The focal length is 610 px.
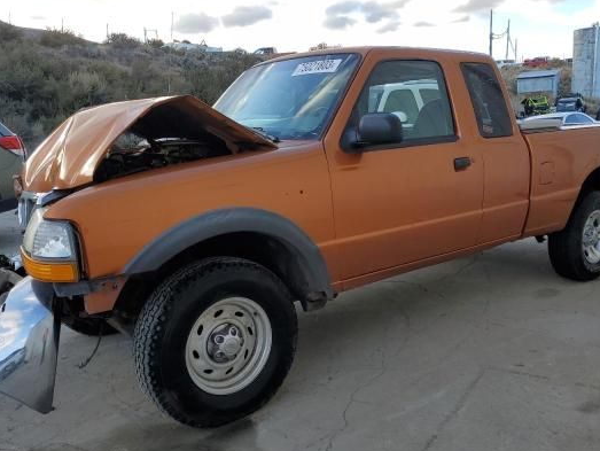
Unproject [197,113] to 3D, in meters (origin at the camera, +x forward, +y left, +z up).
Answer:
(3.11, 0.52, 0.58)

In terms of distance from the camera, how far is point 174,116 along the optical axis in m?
3.20

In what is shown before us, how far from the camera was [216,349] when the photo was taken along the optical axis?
3.09 meters

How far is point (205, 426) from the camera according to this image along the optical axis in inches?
121

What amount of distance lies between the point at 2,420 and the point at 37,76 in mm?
17648

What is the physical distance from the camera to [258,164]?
3.18 meters

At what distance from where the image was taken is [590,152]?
200 inches

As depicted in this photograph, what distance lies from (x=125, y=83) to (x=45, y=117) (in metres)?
5.63

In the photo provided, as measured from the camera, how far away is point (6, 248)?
23.8 feet

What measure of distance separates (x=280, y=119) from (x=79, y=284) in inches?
66.5

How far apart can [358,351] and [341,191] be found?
3.97 feet

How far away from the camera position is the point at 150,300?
2.95 meters

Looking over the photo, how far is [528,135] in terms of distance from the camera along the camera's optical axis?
4.62 meters

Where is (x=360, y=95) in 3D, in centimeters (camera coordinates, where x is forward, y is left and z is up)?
(366, -37, 79)

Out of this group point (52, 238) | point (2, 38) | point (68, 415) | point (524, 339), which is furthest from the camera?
point (2, 38)

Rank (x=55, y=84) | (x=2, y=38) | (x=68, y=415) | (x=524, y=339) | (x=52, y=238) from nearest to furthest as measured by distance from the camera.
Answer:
1. (x=52, y=238)
2. (x=68, y=415)
3. (x=524, y=339)
4. (x=55, y=84)
5. (x=2, y=38)

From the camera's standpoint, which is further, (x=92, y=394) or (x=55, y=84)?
(x=55, y=84)

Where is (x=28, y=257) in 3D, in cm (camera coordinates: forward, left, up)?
(289, 128, -15)

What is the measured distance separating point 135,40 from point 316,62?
105 ft

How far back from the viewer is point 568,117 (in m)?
15.9

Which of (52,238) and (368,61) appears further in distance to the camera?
(368,61)

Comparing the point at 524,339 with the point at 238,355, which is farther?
the point at 524,339

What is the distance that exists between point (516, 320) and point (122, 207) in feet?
10.1
